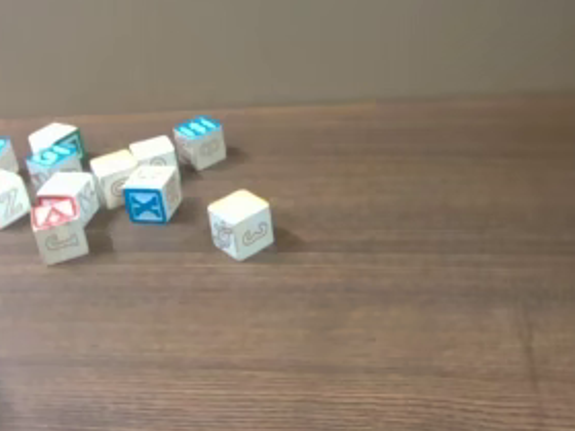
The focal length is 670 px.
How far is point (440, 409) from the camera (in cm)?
30.5
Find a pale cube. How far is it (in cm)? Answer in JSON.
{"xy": [111, 167], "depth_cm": 48.6}
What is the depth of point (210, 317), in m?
0.375
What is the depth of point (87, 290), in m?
0.406
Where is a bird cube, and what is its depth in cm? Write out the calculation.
Position in the image: (152, 187)
Opposite edges: (152, 165), (152, 222)
Size in pixels = 222 - 165 = 57 px
Actual size ≈ 4.0 cm
Distance = focal length * actual size / size in pixels = 670 * 4.0 / 57 = 47.0 cm
